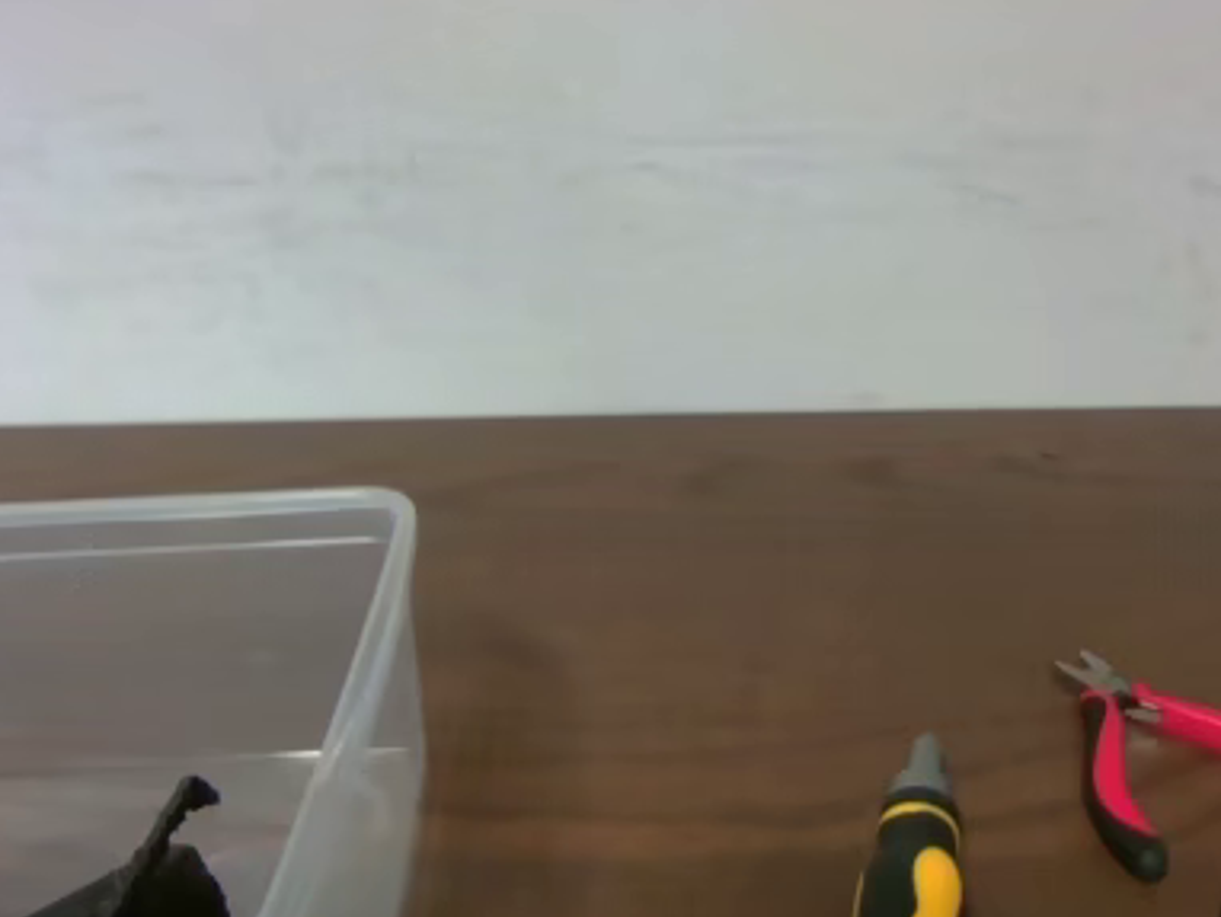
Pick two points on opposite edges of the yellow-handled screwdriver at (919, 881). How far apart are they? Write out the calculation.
Actual span ≈ 2.6 cm
Edge pixels: (861, 881), (960, 881)
Span in the image = 960 - 861 = 99 px
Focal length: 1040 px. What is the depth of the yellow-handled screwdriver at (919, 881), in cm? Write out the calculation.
Distance from the camera = focal length · actual span / span in the image = 1040 · 2.6 / 99 = 27.3 cm
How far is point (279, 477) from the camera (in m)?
0.552
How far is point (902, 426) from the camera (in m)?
0.597
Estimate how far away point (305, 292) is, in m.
0.569
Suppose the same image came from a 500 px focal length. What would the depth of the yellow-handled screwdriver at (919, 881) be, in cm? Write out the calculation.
Distance from the camera = focal length · actual span / span in the image = 500 · 2.6 / 99 = 13.1 cm
